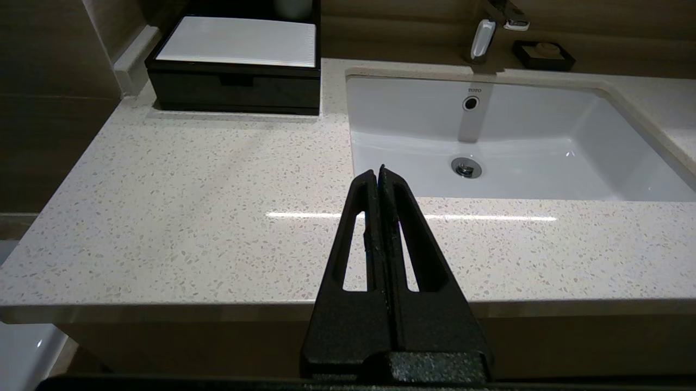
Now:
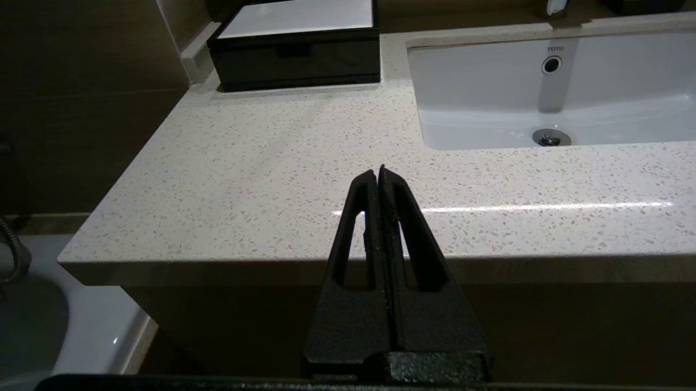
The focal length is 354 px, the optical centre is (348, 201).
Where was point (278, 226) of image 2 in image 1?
[218, 268]
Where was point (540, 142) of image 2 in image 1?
[457, 170]
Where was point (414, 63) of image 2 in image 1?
[351, 90]
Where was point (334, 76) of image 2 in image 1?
[275, 106]
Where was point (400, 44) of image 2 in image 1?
[340, 72]
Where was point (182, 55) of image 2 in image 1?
[115, 67]
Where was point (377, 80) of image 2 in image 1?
[316, 113]
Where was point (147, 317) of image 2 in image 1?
[65, 337]
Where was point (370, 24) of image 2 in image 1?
[313, 64]
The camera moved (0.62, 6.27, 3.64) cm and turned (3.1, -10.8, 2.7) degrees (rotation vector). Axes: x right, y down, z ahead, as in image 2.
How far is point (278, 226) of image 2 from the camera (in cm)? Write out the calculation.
Match in image 1: (218, 268)
Lens distortion: small
Without the rotation = (218, 268) rotated by (-3.1, 10.8, -2.7) degrees = (292, 289)
Shift in y = 289 - 226 = 63 px
Pixels from centre = 289 - 201 = 88 px
Depth = (focal length · move down - pixels from centre · move ahead) / shift = (354 · 6.27 - 88 · 3.64) / 63 = (2219.58 - 320.32) / 63 = 1899.26 / 63 = 30.1 cm
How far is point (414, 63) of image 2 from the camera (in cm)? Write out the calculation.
Match in image 1: (351, 90)
Lens distortion: small
Without the rotation = (351, 90) rotated by (-3.1, 10.8, -2.7) degrees = (413, 107)
Shift in y = 107 - 63 = 44 px
Pixels from centre = 107 - 201 = -94 px
Depth = (focal length · move down - pixels from centre · move ahead) / shift = (354 · 6.27 - (-94) · 3.64) / 44 = (2219.58 - (-342.16)) / 44 = 2561.74 / 44 = 58.2 cm
